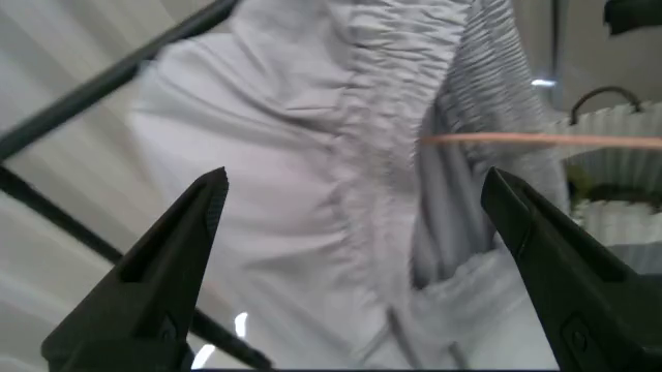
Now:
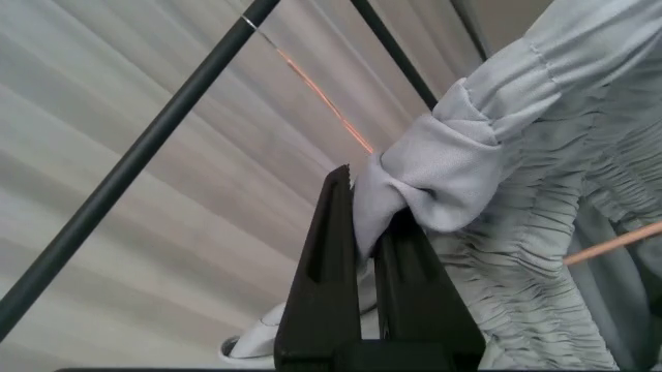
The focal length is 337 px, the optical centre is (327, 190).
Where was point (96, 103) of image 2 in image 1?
out of view
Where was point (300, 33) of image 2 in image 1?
out of view
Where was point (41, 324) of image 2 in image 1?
[62, 145]
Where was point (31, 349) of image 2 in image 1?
[49, 162]
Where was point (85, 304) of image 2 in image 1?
[102, 143]
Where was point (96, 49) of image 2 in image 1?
out of view
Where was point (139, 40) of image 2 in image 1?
out of view
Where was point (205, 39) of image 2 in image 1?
out of view
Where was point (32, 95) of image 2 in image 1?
out of view
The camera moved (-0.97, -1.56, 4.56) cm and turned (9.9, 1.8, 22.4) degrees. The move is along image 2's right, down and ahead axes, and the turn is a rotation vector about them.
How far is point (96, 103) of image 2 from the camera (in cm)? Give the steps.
Match in image 1: out of view, so can't triangulate
Depth ~ 82.7 cm
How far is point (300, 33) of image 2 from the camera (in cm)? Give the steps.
Match in image 1: out of view, so can't triangulate
Depth ~ 115.6 cm
